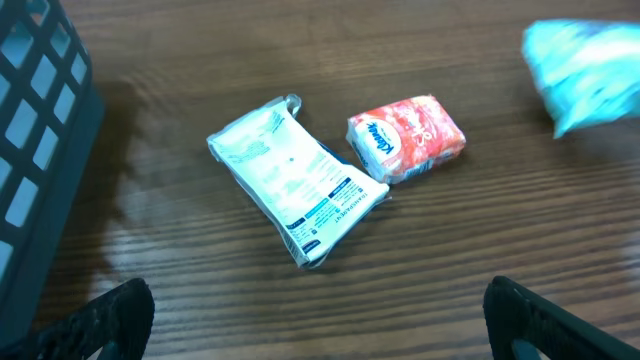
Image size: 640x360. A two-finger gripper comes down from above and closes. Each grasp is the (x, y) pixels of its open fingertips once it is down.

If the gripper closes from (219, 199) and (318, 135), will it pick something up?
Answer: Yes

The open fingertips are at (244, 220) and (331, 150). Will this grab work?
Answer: Yes

